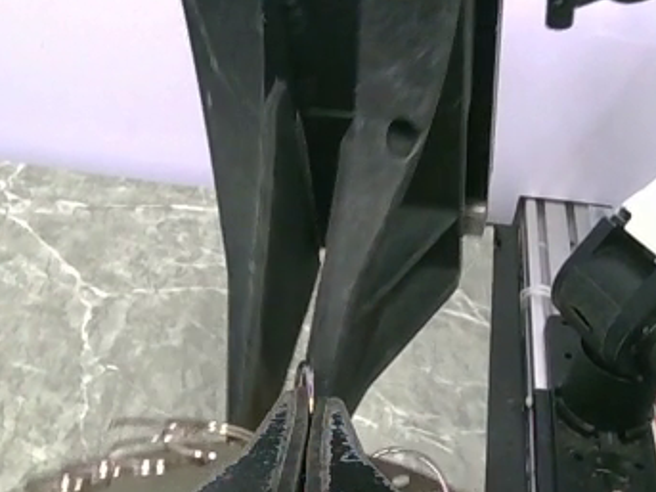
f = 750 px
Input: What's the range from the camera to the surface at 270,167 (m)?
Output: 0.175
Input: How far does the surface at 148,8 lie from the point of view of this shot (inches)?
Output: 28.5
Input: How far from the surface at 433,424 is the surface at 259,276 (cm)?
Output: 37.7
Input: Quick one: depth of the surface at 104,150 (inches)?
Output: 32.4
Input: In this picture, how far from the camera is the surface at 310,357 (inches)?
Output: 6.5
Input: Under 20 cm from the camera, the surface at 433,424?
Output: No
